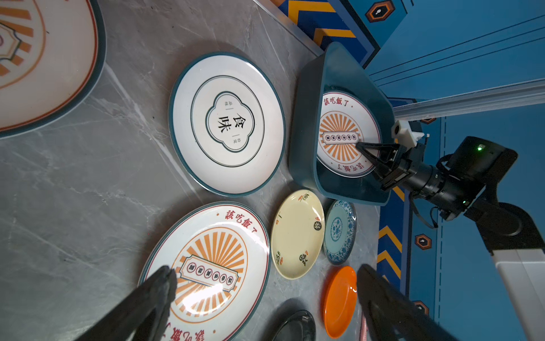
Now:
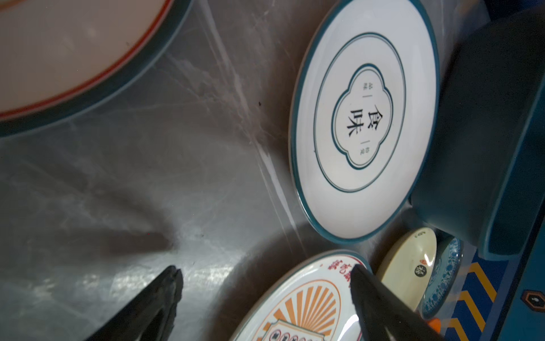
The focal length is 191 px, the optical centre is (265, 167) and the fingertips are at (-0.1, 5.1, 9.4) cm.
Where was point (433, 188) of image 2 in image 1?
[297, 161]
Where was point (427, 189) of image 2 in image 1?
[295, 162]
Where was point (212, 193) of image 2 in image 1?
[128, 169]
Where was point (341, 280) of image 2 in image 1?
[240, 228]
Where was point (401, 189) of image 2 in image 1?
[272, 163]
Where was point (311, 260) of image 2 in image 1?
[205, 208]
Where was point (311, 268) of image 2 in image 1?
[208, 214]
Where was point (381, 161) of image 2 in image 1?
[254, 147]
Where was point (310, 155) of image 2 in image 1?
[192, 144]
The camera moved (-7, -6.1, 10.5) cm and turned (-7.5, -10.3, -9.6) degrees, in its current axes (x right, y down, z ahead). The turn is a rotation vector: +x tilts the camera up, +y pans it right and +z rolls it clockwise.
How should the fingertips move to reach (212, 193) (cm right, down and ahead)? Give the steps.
Match in image 1: (128, 169)
Lens distortion: small
With the camera's turn undone = (128, 169) rotated by (7.5, 10.3, 9.6) degrees = (176, 127)
Parallax in y = 127 - 193 = -66 px
Pixels from centre = 127 - 167 = -40 px
Depth = (focal length * move down - pixels from centre * move ahead) / parallax = (191 * (-6.1) - (-40) * 10.5) / (-66) = (-1165.1 - (-420)) / (-66) = -745.1 / (-66) = 11.3 cm
Right of the camera ≈ -3.2 cm
Down from the camera ≈ 1.4 cm
Offset = (right, down, depth) - fingertips = (-3.2, 1.4, 11.3) - (-0.1, 5.1, 9.4) = (-3.1, -3.7, 1.9) cm
Is that point where the fingertips would close? no
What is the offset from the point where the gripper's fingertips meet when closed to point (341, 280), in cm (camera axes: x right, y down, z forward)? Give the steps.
Match in image 1: (240, 228)
Lens distortion: small
With the camera's turn undone = (240, 228) rotated by (7.5, 10.3, 9.6) degrees = (267, 199)
Parallax in y = 199 - 280 = -81 px
Pixels from centre = 199 - 167 = 32 px
Depth = (focal length * move down - pixels from centre * move ahead) / parallax = (191 * (-6.1) - 32 * 10.5) / (-81) = (-1165.1 - 336) / (-81) = -1501.1 / (-81) = 18.5 cm
Right of the camera ≈ 7.4 cm
Down from the camera ≈ 10.2 cm
Offset = (right, down, depth) - fingertips = (7.4, 10.2, 18.5) - (-0.1, 5.1, 9.4) = (7.5, 5.1, 9.1) cm
Is that point where the fingertips would close? no
